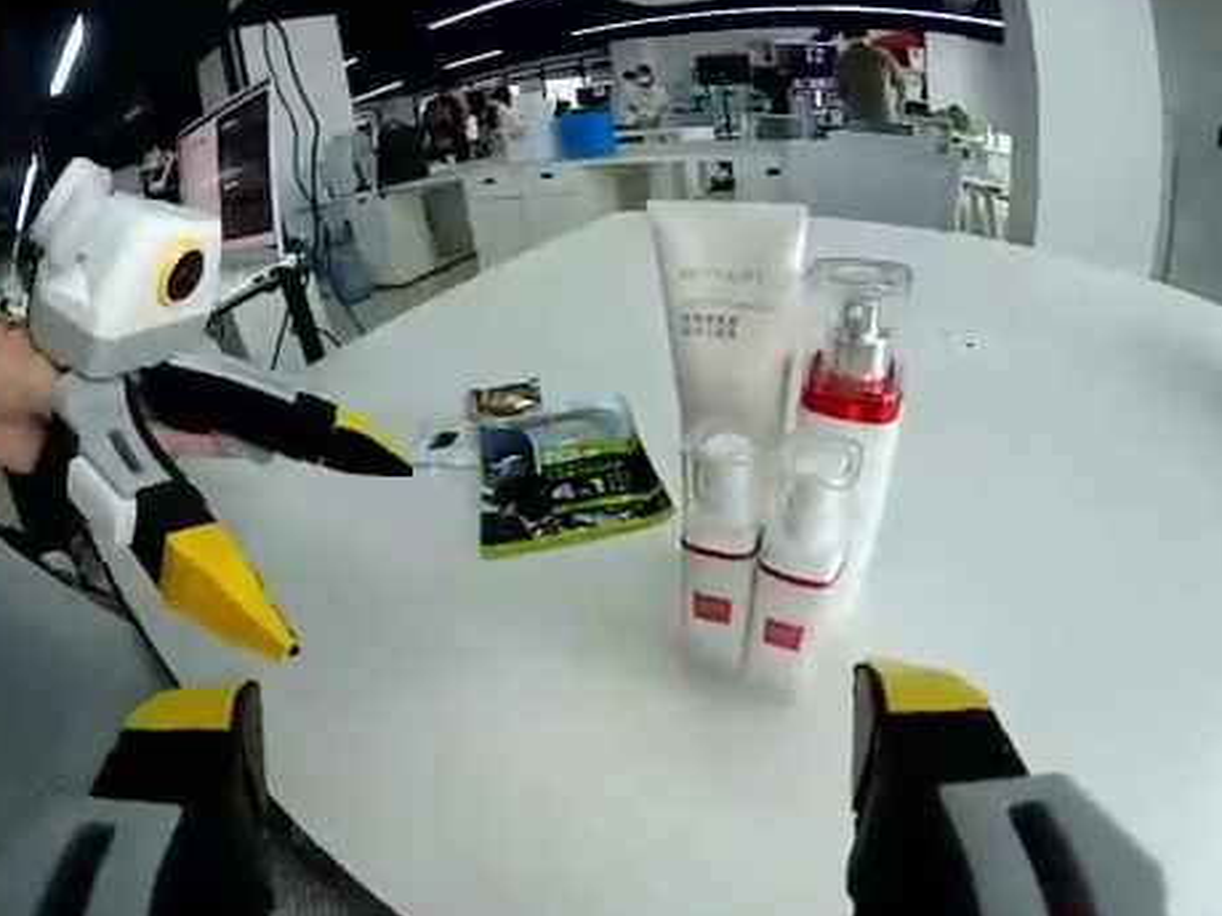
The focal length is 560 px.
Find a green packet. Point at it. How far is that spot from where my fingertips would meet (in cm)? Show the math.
Where the fingertips would meet: pixel (603, 659), depth ≈ 12.8 cm
Green packet: pixel (571, 475), depth ≈ 37.2 cm
Forward = object depth − fingertip depth = 37.2 − 12.8 = 24.4 cm
Right of the fingertips ≈ -0.2 cm
Down from the fingertips ≈ -2.6 cm
Straight-line distance = √(forward² + right² + down²) = √(24.4² + (-0.2)² + (-2.6)²) = 24.5 cm
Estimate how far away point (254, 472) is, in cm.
45.1
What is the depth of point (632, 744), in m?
0.206
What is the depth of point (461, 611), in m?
0.287
